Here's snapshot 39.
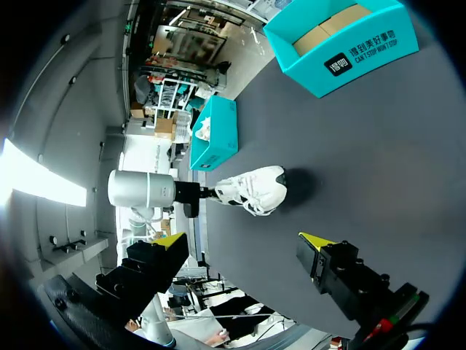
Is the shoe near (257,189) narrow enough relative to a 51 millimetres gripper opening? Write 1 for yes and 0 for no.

0

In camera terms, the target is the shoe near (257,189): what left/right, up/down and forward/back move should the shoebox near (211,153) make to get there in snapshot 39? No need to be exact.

Right 180 millimetres, down 144 millimetres and back 352 millimetres.

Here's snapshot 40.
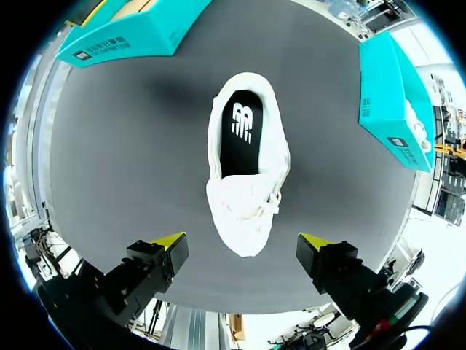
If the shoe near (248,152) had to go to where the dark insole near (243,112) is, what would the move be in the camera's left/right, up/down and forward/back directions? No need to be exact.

Left 7 millimetres, up 57 millimetres and back 15 millimetres.

